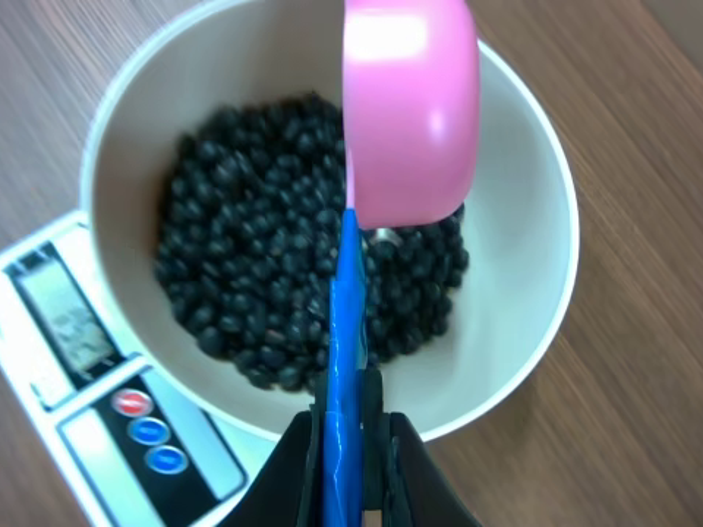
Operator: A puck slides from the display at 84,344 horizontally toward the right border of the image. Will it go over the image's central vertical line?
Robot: yes
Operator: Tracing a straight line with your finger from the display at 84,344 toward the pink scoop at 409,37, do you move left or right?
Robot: right
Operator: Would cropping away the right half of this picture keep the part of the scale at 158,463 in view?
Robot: yes
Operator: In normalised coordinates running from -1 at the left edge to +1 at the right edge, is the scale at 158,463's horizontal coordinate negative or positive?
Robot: negative
